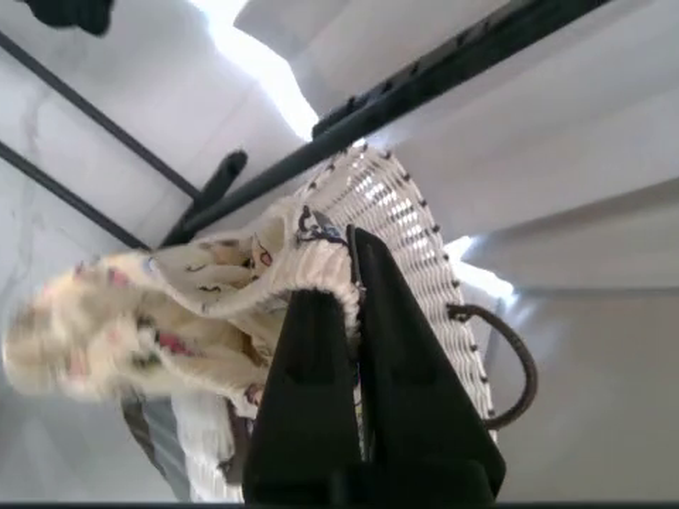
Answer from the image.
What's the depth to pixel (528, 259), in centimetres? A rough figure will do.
approximately 111 centimetres

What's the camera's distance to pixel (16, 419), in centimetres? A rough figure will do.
approximately 60 centimetres

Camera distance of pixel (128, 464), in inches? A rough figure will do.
approximately 27 inches

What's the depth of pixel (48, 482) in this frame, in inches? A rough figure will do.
approximately 24 inches

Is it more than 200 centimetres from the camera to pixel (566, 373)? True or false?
false

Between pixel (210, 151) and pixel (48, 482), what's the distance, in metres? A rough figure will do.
approximately 0.59 metres

